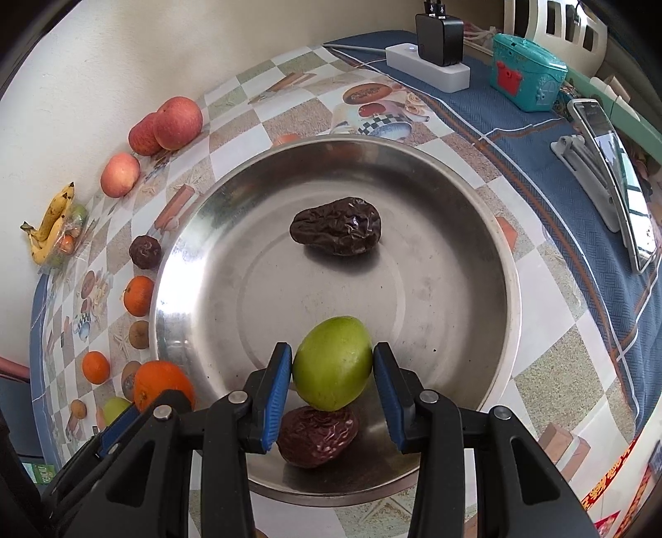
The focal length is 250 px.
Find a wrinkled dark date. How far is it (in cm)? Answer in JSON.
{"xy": [335, 226], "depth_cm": 13.9}
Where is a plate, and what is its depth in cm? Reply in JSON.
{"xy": [455, 207], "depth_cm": 13.3}
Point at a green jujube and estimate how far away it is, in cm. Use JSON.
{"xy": [333, 362], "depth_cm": 10.8}
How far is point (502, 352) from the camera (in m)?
0.095
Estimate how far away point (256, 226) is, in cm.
18.8
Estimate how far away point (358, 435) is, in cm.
12.4
